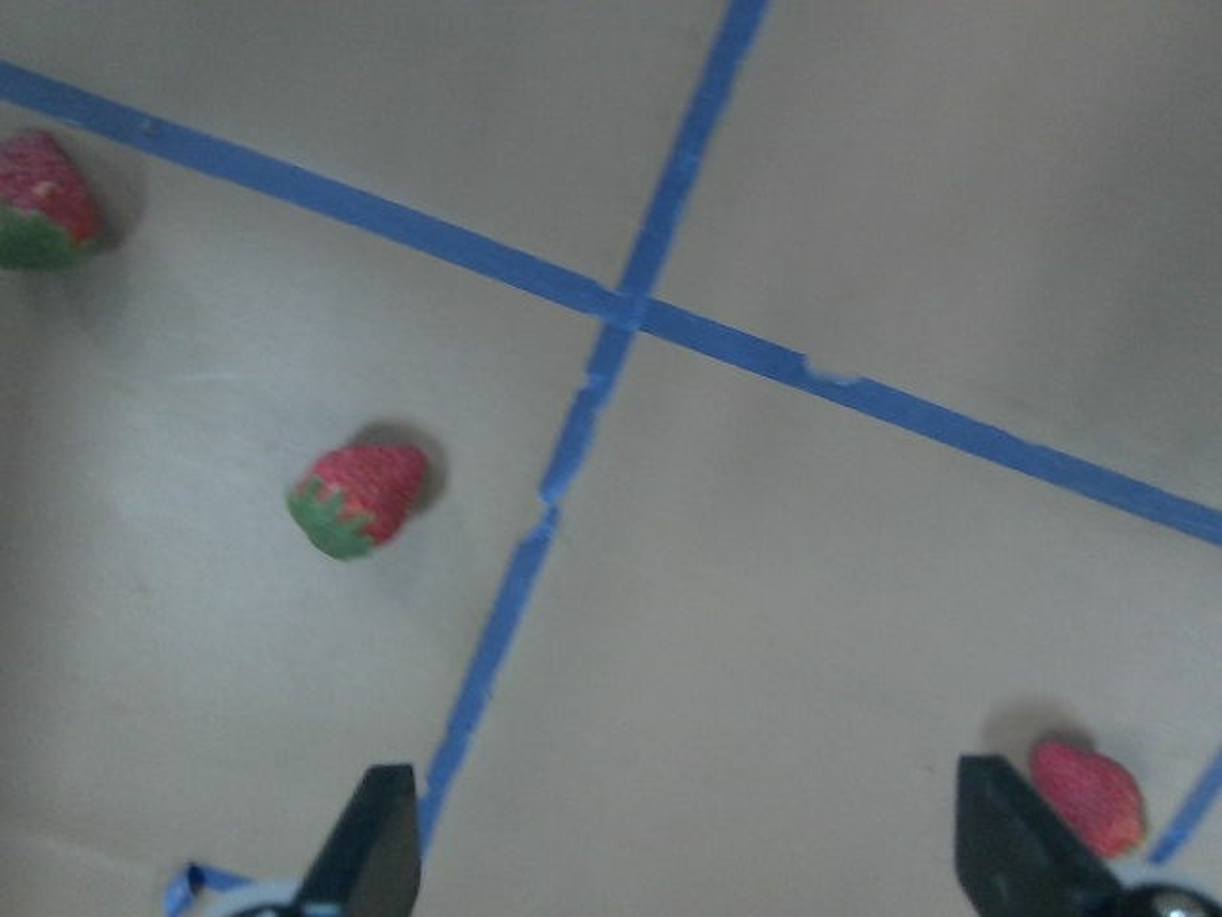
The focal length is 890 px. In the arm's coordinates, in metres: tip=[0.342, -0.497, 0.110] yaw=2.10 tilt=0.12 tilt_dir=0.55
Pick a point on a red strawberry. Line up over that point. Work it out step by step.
Red strawberry: at (358, 491)
Spot straight below the gripper: (655, 566)
Error right in the image ≈ -0.080 m
Error up in the image ≈ 0.033 m
Image right, in the arm's axes = (cos(yaw), sin(yaw)) = (cos(2.10), sin(2.10)) = (-0.505, 0.863)
Image up, in the arm's axes = (-sin(yaw), cos(yaw)) = (-0.863, -0.505)
Move = error right · image right + error up · image up = -0.080 · (-0.505, 0.863) + 0.033 · (-0.863, -0.505) = (0.012, -0.086) m
New position = tip + move = (0.342, -0.497) + (0.012, -0.086) = (0.354, -0.583) m
Distance to move = √(0.012² + (-0.086)²) = 0.087 m
Lined up before the move (within 0.02 m)? 0.087 ≥ 0.02, so no
